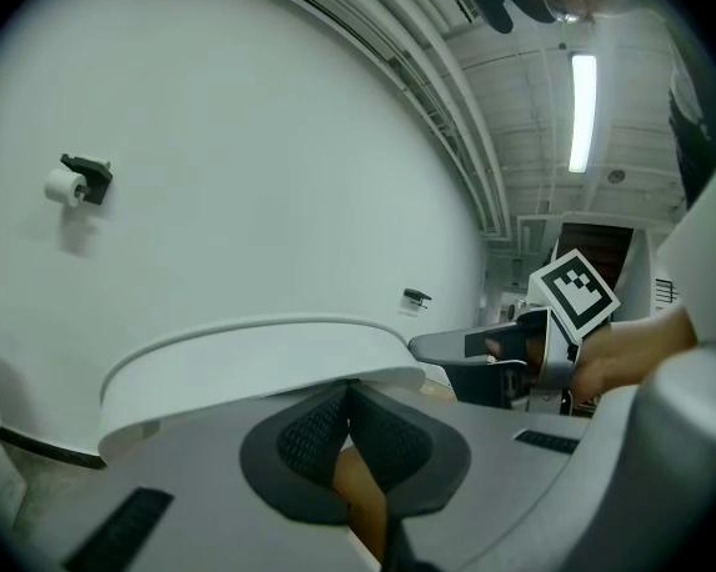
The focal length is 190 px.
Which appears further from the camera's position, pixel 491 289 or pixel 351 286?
pixel 491 289

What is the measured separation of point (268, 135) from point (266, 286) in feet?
1.953

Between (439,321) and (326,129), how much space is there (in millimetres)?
1869

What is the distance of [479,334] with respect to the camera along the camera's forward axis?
0.148 metres

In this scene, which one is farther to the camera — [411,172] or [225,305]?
[411,172]

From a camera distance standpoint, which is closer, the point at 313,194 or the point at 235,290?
the point at 235,290

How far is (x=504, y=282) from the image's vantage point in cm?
393.8

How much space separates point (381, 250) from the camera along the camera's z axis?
1.099 m

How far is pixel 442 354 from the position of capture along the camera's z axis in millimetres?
164

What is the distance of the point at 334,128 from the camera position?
0.770 m

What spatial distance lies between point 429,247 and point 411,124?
3.403 ft

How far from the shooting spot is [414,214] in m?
1.318

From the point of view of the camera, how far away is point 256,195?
23.10 inches

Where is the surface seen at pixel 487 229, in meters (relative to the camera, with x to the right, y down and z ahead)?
(2.151, -0.933, 2.756)

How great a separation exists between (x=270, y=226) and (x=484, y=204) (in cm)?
280.0

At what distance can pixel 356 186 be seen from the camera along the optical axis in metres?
0.911

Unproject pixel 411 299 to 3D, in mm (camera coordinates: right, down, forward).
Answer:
(406, 99, 1407)
